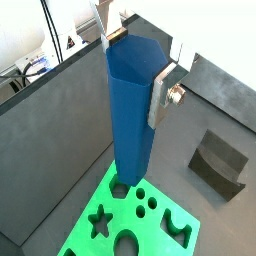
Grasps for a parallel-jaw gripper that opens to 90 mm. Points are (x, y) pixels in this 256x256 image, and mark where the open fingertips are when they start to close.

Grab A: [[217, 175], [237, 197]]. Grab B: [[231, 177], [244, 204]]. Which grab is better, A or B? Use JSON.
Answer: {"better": "B", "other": "slips"}

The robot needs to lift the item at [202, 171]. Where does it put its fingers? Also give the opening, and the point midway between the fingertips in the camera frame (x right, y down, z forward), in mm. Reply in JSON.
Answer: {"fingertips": [[215, 192], [223, 171]], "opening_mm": 54, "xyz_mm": [245, 102, 401]}

